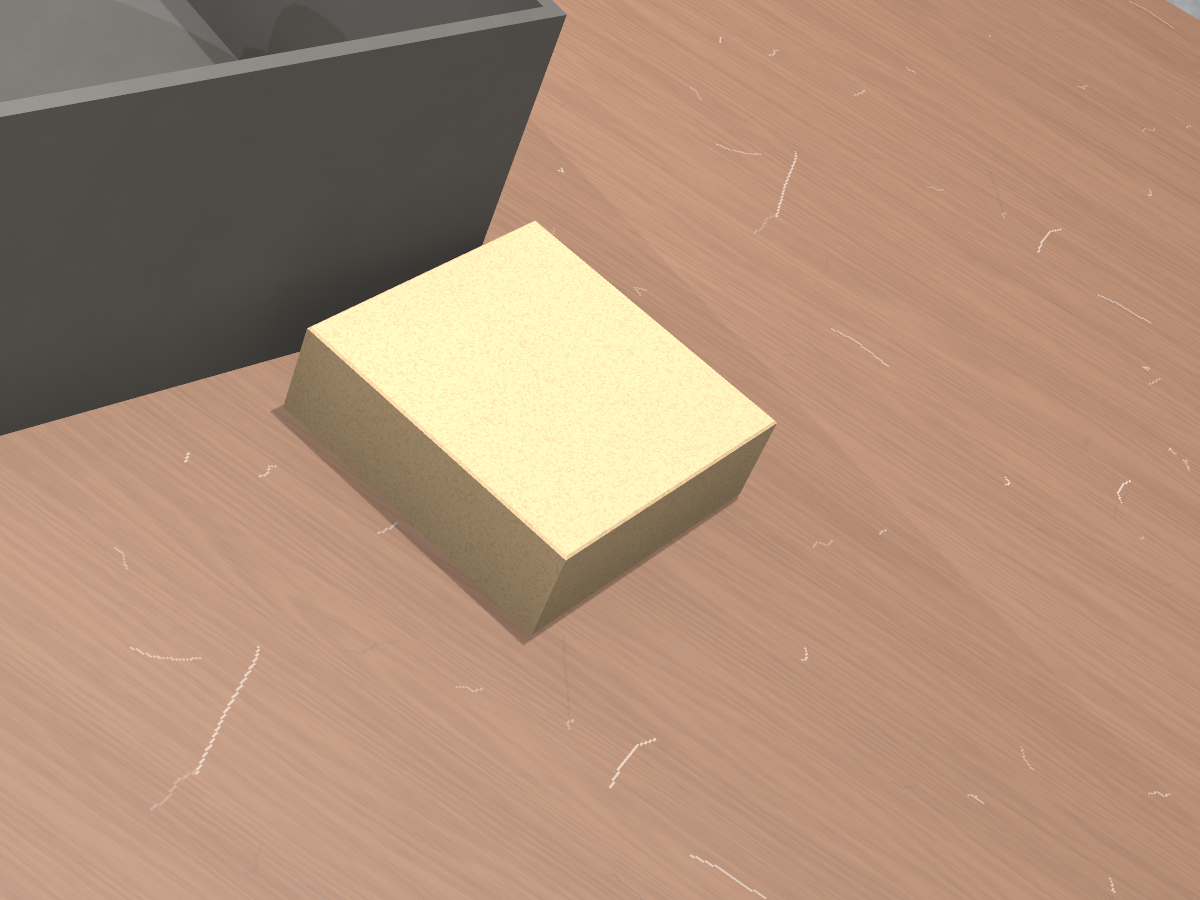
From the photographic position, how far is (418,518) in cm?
64.1

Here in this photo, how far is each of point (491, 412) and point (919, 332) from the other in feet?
0.722

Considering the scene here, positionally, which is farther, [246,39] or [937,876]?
[246,39]

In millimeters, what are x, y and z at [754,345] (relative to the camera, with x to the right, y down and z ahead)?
(54, -37, 759)

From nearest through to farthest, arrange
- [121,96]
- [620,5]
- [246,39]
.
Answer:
[121,96] → [246,39] → [620,5]

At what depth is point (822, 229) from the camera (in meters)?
0.822

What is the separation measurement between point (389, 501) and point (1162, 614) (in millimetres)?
269

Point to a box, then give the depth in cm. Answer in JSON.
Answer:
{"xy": [527, 420], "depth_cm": 64.1}

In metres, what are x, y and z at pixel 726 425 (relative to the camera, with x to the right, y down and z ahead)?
(0.039, -0.008, 0.668)

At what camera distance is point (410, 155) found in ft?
2.116

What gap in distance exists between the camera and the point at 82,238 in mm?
580

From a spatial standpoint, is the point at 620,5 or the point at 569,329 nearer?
the point at 569,329

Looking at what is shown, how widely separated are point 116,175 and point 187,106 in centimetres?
2.6

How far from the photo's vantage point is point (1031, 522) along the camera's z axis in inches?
29.09

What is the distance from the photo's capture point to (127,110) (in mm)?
555

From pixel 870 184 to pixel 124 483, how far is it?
14.08 inches

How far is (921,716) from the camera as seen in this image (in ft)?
2.155

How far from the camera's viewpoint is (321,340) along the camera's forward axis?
2.092 feet
